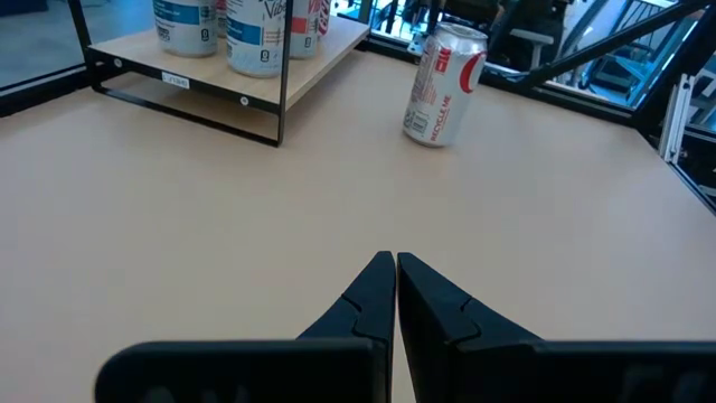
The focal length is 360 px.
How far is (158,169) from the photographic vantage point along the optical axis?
31.1cm

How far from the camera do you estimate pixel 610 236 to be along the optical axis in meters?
0.37

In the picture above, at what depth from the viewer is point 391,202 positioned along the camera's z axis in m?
0.34

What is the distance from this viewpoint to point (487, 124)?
1.786 feet

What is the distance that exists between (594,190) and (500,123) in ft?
0.57

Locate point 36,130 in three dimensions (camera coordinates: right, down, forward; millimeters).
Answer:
(-289, -66, 317)

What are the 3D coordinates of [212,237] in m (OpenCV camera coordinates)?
(-0.109, 0.024, 0.264)

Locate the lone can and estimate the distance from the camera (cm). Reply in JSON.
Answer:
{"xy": [442, 85], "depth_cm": 39.3}

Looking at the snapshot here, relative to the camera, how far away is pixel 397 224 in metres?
0.32

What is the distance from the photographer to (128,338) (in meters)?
0.20

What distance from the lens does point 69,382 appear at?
175mm

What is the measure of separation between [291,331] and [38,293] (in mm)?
146

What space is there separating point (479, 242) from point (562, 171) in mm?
225

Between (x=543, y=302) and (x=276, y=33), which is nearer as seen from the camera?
(x=543, y=302)

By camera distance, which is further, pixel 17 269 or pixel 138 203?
pixel 138 203

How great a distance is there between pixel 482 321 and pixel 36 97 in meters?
0.45

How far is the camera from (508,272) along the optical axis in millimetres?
299

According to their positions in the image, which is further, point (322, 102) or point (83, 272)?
point (322, 102)
